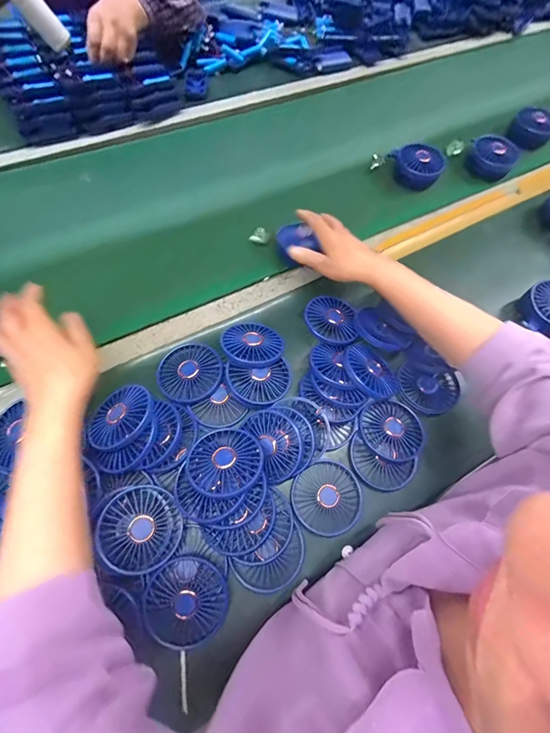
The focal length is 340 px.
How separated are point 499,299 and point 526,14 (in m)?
0.845

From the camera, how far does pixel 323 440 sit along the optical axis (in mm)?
457

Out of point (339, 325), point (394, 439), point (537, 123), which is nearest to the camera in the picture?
point (394, 439)

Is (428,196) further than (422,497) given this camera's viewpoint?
Yes

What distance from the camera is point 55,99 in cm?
60.4

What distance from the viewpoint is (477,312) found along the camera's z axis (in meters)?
0.415

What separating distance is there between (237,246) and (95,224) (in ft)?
0.904

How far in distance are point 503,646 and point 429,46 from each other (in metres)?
1.198

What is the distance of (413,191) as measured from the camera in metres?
0.657

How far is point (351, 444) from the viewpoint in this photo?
46.3 cm

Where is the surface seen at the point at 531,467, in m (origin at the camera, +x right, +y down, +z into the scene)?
(0.207, 0.081, 0.276)

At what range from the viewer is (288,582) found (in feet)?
1.306

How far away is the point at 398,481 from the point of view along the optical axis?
0.445 m

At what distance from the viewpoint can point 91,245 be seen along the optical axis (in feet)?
2.207

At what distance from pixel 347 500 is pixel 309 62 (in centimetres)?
92.0

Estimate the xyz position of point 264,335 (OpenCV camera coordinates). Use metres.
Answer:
(-0.015, -0.044, 0.489)

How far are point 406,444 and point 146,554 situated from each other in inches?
13.29

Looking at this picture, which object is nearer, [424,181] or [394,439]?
[394,439]

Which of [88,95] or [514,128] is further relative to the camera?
[514,128]

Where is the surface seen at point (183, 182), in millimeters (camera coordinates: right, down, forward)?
(-176, -356, 663)

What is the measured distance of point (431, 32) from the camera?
841 millimetres

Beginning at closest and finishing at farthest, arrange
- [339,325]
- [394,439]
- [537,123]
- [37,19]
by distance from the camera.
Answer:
[394,439], [339,325], [37,19], [537,123]

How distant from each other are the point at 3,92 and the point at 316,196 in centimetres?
59.0
